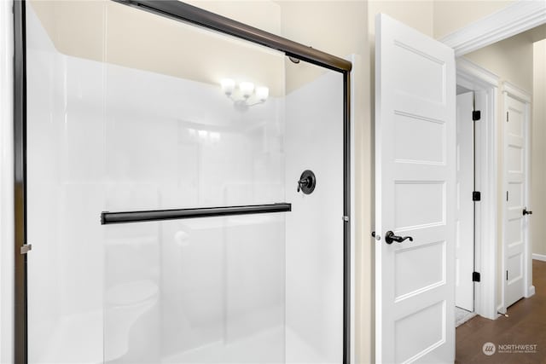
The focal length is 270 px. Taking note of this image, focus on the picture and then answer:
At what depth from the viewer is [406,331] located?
4.62 ft

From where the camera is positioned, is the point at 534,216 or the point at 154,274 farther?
the point at 534,216

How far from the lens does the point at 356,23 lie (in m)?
1.45

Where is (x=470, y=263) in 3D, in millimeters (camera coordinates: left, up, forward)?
(-1734, -719, 2385)

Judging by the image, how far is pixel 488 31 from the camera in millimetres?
1495

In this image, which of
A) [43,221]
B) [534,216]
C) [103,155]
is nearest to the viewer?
[43,221]

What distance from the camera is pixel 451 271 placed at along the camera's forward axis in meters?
1.62

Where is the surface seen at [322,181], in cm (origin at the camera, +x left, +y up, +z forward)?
(-30, 1, 164)

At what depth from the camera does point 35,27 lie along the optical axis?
3.32 feet

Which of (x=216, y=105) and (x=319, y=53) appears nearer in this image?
(x=319, y=53)

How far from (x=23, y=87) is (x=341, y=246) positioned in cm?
146

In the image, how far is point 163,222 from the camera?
1.44 metres

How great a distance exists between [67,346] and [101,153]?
939mm

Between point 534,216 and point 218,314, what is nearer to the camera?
point 218,314

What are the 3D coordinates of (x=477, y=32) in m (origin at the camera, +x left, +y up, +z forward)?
(-1.16, 0.85, 1.54)

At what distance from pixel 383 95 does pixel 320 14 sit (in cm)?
77

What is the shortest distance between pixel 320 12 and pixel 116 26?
1159 mm

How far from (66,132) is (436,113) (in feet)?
6.28

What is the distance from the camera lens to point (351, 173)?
1.38 metres

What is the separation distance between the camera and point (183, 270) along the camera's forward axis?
1.51m

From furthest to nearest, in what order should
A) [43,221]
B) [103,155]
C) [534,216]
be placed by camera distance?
1. [534,216]
2. [103,155]
3. [43,221]

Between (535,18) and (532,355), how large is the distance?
80.9 inches

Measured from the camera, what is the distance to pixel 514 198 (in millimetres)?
2525
